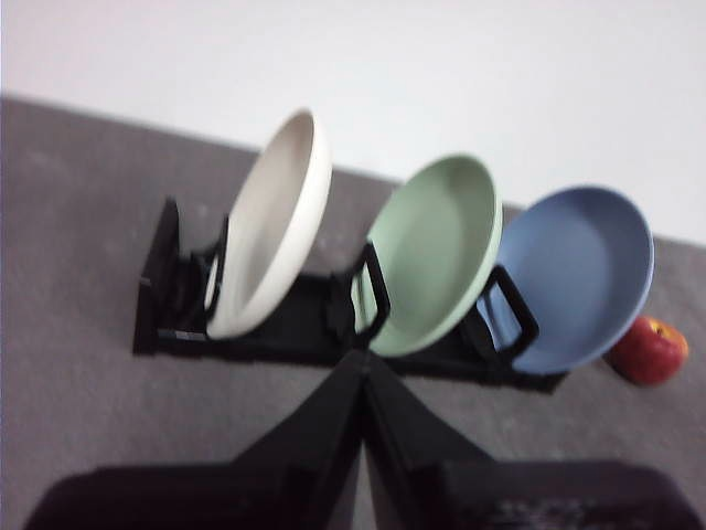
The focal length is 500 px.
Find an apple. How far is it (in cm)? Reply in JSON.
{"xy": [651, 351], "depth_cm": 54.4}
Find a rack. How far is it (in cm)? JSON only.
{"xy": [310, 325], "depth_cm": 48.2}
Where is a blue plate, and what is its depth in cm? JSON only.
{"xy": [574, 277], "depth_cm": 50.5}
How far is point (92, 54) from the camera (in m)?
0.64
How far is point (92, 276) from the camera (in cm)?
44.8
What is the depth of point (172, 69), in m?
0.67
